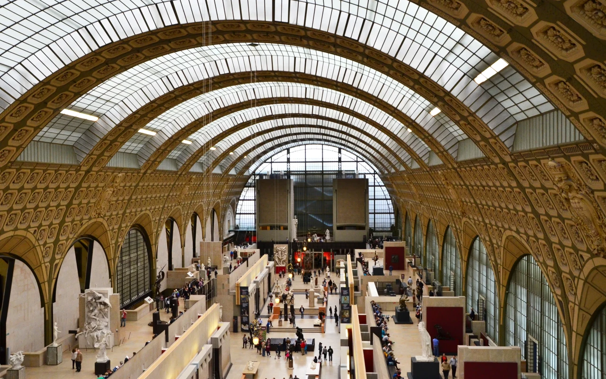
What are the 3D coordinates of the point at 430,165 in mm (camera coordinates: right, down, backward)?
(8417, -1608, -33188)

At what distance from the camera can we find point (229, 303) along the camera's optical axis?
135 ft

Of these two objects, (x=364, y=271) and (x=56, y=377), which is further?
(x=364, y=271)

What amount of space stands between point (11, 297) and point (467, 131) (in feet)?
80.3

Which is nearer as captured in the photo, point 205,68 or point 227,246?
point 205,68

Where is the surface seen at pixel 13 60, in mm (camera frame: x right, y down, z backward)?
(-10943, -4884, -19047)

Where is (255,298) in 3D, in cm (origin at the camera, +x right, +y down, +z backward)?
(-422, 977, -4503)

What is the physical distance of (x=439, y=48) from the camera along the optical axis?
18.4 metres

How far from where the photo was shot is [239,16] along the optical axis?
19.6 meters

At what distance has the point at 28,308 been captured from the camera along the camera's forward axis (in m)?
28.0

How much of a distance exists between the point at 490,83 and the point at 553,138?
340cm

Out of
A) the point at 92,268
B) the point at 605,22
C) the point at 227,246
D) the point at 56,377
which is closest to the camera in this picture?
the point at 605,22

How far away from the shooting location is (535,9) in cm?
1041

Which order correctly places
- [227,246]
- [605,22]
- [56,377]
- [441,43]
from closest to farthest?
[605,22], [441,43], [56,377], [227,246]

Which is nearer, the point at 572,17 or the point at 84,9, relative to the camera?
the point at 572,17

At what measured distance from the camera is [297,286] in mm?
58344

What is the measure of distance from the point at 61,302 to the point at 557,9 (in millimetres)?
31563

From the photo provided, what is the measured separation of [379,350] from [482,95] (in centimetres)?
1120

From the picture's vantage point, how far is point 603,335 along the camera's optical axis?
667 inches

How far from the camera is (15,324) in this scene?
88.0 feet

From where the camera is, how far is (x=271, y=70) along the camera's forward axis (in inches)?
1120

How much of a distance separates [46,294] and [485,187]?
82.5 feet

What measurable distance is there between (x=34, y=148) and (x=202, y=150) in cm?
2092
